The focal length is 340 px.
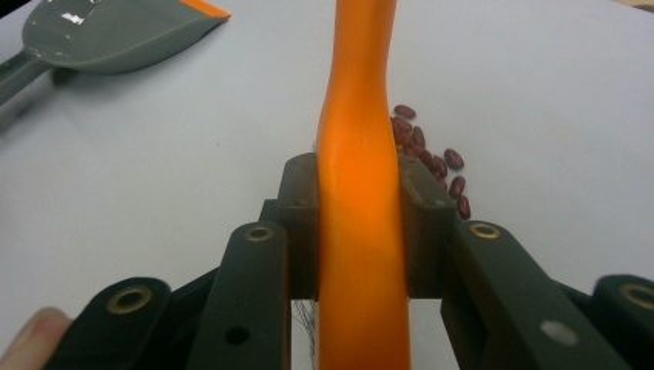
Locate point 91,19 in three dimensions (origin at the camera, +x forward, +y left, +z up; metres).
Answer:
(0.355, 0.250, 0.179)

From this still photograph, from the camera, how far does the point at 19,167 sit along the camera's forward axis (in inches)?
10.99

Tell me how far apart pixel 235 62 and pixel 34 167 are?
188mm

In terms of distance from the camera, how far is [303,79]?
27.2 cm

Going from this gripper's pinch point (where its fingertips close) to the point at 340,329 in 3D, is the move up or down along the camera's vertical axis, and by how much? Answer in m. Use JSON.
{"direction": "down", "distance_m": 0.024}

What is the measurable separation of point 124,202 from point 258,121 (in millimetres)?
116

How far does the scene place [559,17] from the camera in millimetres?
260

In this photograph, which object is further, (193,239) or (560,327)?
(193,239)

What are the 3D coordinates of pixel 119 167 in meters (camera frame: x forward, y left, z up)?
(0.262, 0.162, 0.015)

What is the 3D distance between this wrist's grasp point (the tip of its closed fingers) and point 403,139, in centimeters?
13.1

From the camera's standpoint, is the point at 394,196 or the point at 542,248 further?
the point at 542,248

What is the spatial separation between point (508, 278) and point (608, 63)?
26.1cm

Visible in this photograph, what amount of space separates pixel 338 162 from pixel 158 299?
0.044 m

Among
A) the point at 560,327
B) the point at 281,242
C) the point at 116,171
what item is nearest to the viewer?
the point at 560,327

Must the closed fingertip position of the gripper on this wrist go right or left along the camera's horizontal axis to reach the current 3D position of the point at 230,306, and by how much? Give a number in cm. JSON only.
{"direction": "left", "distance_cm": 2.4}

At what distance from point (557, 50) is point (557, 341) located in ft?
0.892

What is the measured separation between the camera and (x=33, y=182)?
10.55 inches

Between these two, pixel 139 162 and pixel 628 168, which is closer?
pixel 628 168

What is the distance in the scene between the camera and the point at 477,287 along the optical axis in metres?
0.061

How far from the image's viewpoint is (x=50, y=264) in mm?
230

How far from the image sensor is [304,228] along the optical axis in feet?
0.246

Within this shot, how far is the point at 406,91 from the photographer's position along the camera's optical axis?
0.250 m

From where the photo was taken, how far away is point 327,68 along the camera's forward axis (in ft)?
0.896

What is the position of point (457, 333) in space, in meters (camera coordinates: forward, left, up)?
(0.071, -0.028, -0.032)

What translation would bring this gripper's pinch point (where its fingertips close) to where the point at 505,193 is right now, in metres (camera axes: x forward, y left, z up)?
(0.089, -0.100, 0.004)

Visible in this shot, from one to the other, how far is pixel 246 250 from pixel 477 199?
17.3 cm

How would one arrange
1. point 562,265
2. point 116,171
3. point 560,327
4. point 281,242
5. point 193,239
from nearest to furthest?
1. point 560,327
2. point 281,242
3. point 562,265
4. point 193,239
5. point 116,171
